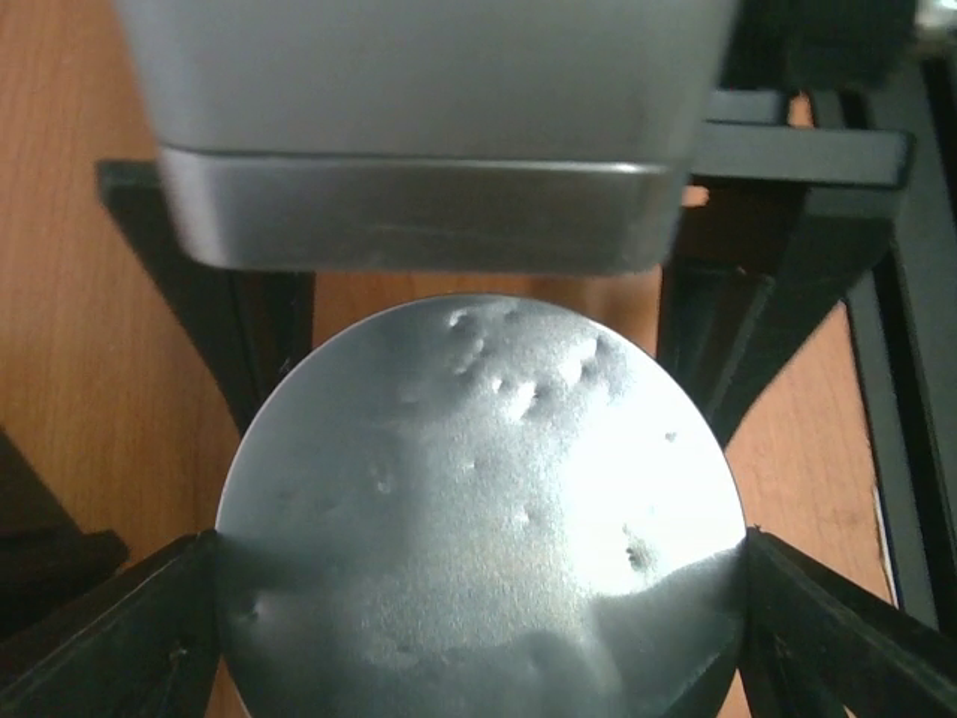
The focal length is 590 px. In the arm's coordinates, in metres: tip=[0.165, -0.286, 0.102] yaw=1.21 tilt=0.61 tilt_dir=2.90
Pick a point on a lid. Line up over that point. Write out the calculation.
Lid: at (479, 509)
Spot straight below the gripper: (477, 572)
Offset right in the picture ≈ 0.001 m
Offset up in the picture ≈ 0.011 m
Picture right, in the arm's axes = (cos(yaw), sin(yaw)) = (cos(1.21), sin(1.21)) = (0.353, 0.936)
Picture up, in the arm's axes = (-sin(yaw), cos(yaw)) = (-0.936, 0.353)
Move = offset right × picture right + offset up × picture up = 0.001 × (0.353, 0.936) + 0.011 × (-0.936, 0.353) = (-0.010, 0.005) m
New position = tip + move = (0.165, -0.286) + (-0.010, 0.005) = (0.155, -0.281) m
Length of the move = √((-0.010)² + 0.005²) = 0.011 m
Lined up before moving (within 0.02 m)? 0.011 < 0.02, so yes
